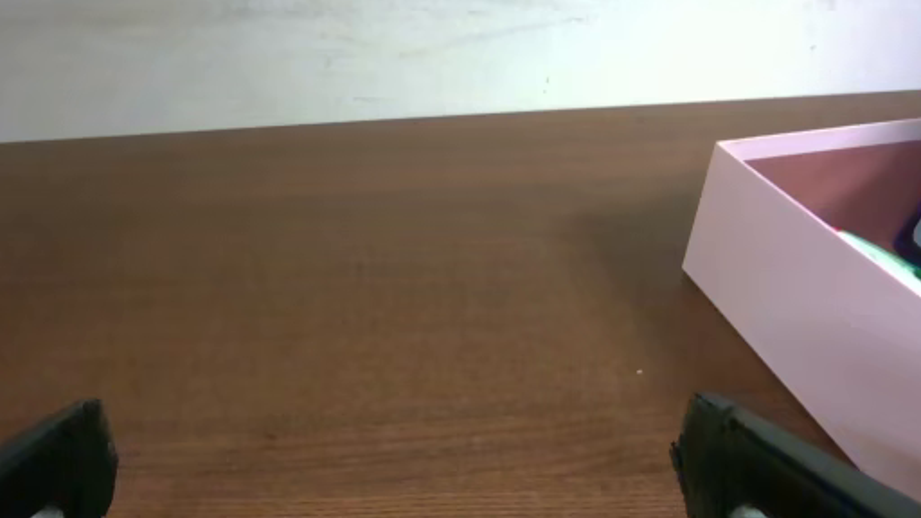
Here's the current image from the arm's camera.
Please say if the container seen at (806, 301) is on the left or right of the tool.

right

Along the tool's pointing axis, how far past the tip is the container seen at (806, 301), in metres?

0.164 m

